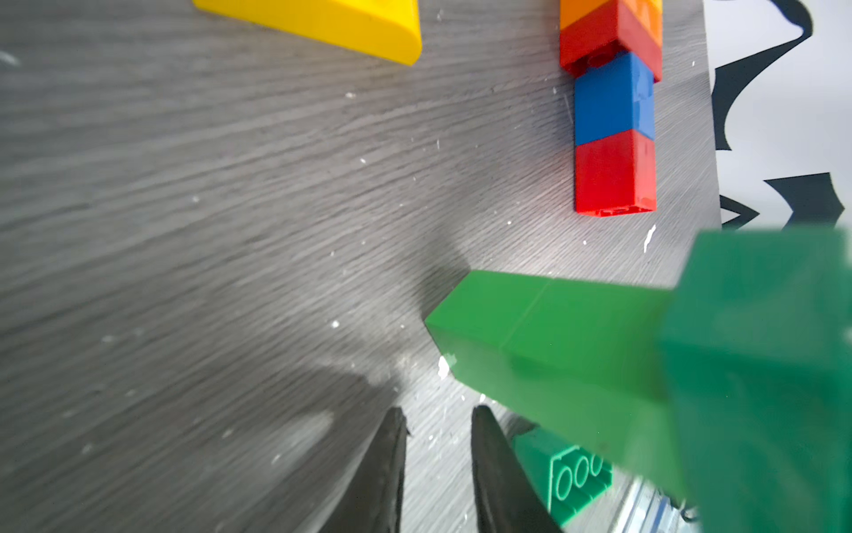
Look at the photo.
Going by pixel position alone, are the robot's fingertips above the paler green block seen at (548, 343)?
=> No.
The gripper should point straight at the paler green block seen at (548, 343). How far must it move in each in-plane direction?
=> 2.9 centimetres right, then 3.5 centimetres up.
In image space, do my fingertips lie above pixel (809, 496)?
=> Yes.
